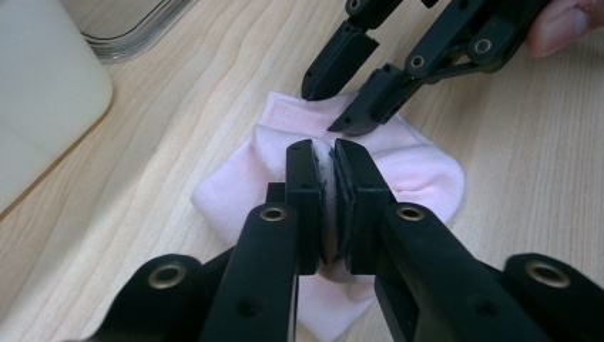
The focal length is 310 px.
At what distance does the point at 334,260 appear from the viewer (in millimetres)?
92

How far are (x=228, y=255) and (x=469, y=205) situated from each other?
12.2 cm

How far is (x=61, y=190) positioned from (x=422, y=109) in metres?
0.194

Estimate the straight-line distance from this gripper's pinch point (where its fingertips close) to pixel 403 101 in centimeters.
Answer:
5.4

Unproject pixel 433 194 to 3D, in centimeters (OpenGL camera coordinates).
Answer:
(5.7, -1.0, -13.4)

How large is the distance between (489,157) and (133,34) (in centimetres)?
22.4

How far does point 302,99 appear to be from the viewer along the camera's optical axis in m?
0.165

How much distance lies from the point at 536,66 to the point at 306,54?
13.8 centimetres

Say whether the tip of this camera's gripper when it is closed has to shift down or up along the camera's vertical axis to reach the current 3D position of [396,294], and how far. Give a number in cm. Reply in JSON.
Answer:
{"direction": "down", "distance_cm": 2.7}

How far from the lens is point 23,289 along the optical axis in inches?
5.25

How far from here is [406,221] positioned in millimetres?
71

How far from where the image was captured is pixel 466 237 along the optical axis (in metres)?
0.141

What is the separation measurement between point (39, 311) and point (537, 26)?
21.8 cm

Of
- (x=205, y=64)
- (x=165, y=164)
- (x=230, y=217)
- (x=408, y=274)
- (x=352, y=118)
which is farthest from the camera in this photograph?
(x=205, y=64)

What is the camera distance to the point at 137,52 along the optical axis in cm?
19.5

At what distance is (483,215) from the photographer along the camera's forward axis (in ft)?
0.475

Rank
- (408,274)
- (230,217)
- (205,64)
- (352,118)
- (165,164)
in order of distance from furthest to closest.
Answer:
(205,64), (165,164), (352,118), (230,217), (408,274)

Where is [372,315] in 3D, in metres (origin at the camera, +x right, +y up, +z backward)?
(0.029, -0.059, -0.127)

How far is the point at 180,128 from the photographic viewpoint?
0.169m

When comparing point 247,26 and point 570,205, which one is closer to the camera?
point 570,205

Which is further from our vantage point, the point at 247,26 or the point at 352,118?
the point at 247,26

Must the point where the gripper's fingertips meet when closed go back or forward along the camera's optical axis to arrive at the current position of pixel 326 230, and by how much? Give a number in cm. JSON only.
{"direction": "back", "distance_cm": 1.7}

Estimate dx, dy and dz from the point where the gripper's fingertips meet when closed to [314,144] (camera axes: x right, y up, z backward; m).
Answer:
(-0.005, 0.012, -0.005)

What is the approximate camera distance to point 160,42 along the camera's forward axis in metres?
0.199

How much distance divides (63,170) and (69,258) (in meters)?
0.048

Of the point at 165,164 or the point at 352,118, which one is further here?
the point at 165,164

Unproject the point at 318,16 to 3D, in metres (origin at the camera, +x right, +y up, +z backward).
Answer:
(0.011, 0.105, -0.208)
